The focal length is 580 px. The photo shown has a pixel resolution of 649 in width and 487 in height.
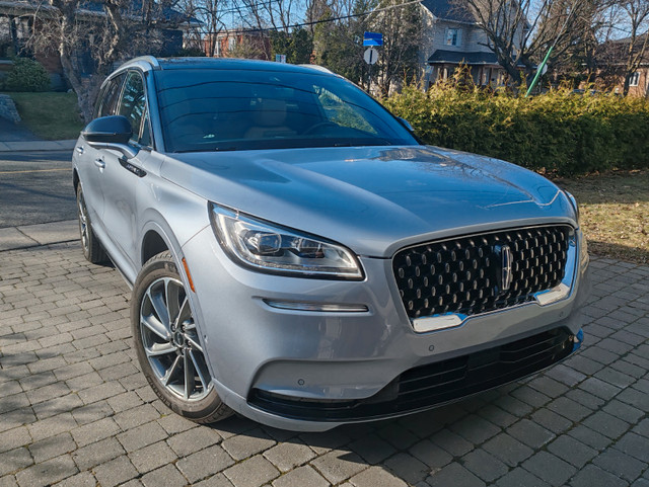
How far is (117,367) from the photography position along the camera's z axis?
11.8ft

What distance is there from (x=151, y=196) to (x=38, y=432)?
1.32m

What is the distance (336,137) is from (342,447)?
1.92 metres

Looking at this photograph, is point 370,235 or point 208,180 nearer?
point 370,235

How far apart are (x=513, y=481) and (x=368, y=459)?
658mm

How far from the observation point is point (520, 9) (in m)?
27.2

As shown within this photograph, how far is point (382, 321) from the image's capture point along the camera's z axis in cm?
222

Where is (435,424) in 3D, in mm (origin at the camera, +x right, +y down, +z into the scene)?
(580, 948, 3008)

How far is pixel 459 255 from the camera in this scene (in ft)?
7.93

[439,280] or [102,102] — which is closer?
[439,280]

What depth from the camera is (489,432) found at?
2.96m

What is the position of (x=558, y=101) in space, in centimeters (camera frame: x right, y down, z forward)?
(464, -282, 1143)

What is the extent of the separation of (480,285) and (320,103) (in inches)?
82.3

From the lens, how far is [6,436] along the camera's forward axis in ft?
9.37

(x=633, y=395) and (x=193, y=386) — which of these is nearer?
(x=193, y=386)

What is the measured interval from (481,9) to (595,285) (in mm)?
28796

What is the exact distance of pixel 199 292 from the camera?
2441 millimetres

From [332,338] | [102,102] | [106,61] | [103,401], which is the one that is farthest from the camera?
[106,61]

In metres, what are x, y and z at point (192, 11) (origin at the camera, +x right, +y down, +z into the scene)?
(-5.22, -9.16, 22.72)

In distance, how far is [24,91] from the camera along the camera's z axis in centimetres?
2617

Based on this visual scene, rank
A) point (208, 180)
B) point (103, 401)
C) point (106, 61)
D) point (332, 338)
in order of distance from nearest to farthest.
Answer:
1. point (332, 338)
2. point (208, 180)
3. point (103, 401)
4. point (106, 61)

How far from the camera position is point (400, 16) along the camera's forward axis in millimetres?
36812

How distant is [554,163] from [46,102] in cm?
2134
